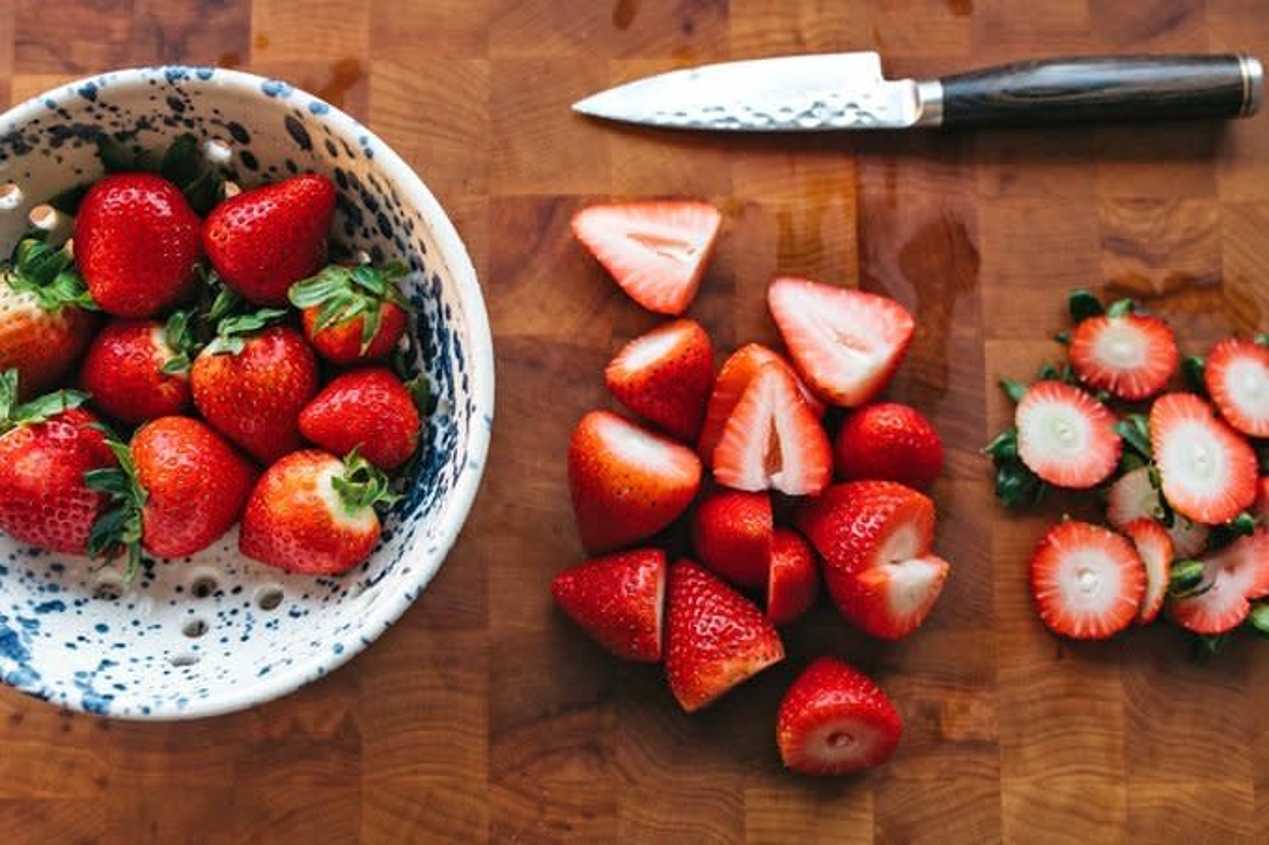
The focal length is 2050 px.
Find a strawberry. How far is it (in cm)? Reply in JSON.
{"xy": [170, 491], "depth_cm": 56.6}
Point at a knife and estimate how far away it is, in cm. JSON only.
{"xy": [932, 97], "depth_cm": 64.7}
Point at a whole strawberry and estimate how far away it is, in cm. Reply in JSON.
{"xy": [314, 513], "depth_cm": 56.8}
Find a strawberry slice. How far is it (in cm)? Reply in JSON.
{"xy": [713, 637], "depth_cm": 62.9}
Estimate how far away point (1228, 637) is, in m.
0.658
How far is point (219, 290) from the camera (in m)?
0.584
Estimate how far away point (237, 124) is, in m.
0.581
